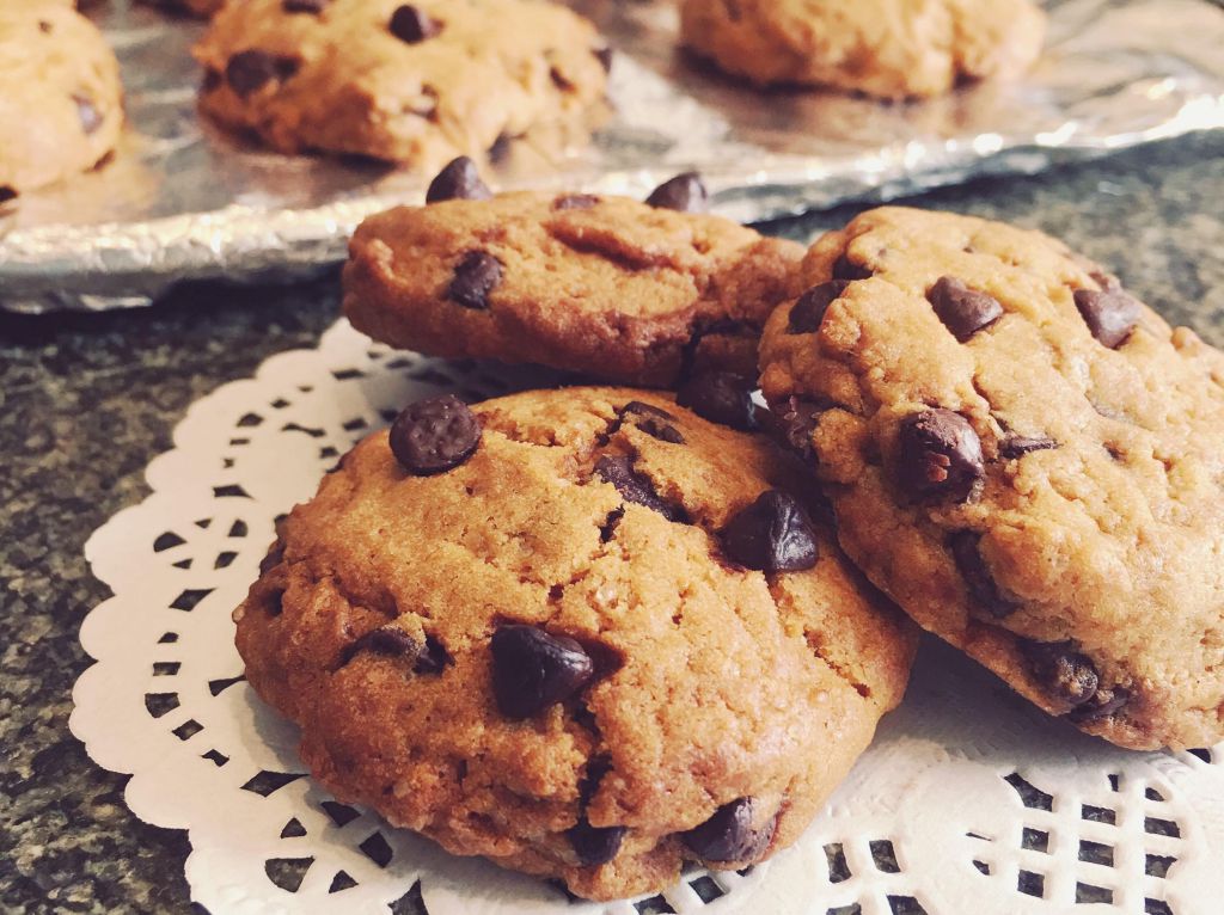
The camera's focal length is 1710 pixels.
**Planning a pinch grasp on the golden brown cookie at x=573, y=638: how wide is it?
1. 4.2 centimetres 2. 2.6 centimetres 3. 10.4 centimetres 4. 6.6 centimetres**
4

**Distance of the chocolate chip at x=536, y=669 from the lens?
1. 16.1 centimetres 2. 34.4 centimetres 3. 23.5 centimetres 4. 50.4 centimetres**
1

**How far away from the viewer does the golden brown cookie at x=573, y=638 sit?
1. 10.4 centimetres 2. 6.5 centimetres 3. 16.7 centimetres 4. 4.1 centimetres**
3

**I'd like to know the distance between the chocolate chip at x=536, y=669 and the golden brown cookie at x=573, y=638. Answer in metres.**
0.007 metres

